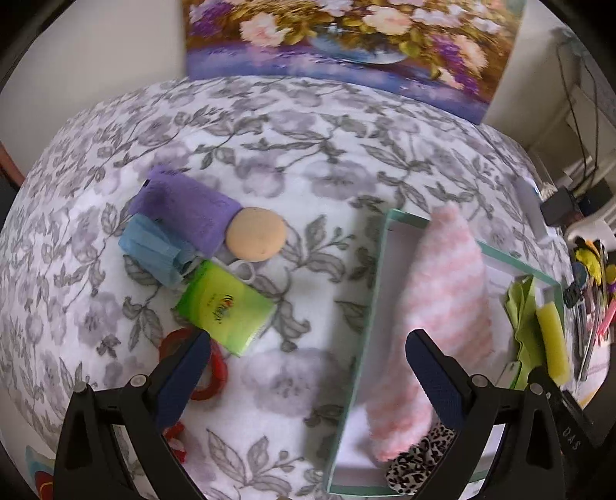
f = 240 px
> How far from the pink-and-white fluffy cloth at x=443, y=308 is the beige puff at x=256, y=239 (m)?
0.153 m.
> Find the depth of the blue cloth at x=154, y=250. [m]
0.165 m.
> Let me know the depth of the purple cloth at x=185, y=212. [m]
0.172 m.
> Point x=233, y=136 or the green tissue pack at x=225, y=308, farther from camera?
Point x=233, y=136.
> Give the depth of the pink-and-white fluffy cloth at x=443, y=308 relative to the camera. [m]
0.148 m.
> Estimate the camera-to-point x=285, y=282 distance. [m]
0.191 m.
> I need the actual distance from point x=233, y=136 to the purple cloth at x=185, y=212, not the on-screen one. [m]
0.140 m.
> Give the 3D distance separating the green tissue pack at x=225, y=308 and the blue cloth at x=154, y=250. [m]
0.081 m.
